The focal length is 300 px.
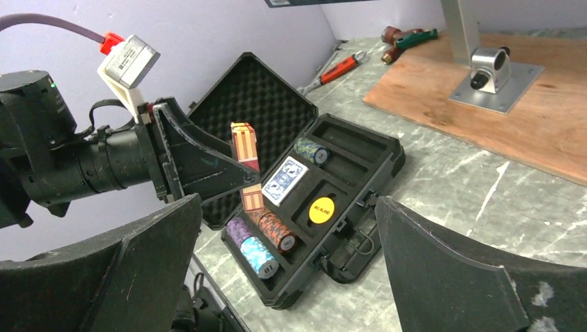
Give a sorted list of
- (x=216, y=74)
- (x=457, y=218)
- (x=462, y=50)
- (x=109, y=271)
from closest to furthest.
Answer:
(x=109, y=271), (x=457, y=218), (x=462, y=50), (x=216, y=74)

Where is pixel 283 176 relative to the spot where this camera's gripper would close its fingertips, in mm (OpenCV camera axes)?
(-24, 3, 433)

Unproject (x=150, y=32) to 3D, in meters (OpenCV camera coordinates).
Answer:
(-0.300, -0.268, 0.602)

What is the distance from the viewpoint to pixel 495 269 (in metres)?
0.06

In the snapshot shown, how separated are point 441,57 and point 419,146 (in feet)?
0.68

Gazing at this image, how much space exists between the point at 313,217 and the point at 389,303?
17.3 cm

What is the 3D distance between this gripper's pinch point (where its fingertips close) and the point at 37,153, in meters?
0.24

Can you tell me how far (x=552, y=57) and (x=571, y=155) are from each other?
18.3 cm

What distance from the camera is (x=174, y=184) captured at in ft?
0.90

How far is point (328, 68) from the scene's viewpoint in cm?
82.1

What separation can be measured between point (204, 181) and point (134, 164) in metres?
0.07

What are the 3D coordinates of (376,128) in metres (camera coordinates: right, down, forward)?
(0.154, -0.071, 0.600)

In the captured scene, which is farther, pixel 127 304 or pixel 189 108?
pixel 189 108

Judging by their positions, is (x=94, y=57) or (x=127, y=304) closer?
(x=127, y=304)

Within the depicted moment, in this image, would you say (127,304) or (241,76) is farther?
(241,76)

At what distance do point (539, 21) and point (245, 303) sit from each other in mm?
712

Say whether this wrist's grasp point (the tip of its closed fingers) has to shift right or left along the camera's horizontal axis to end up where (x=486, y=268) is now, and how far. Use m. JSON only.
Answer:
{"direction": "right", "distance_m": 0.046}

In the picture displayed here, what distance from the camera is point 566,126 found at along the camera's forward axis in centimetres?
39.6

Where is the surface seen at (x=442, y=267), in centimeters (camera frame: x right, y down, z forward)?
(3.9, 2.8, 8.0)

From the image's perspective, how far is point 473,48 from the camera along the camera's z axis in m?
0.46

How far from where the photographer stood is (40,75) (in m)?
0.25

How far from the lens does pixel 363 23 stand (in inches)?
30.76

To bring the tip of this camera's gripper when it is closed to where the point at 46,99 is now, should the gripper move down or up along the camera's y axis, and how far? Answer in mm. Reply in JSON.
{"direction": "up", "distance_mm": 72}

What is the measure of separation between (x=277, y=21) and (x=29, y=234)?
0.71 metres

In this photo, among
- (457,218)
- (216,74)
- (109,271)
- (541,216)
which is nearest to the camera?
(109,271)

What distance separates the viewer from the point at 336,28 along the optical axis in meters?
0.87

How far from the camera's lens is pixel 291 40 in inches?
31.81
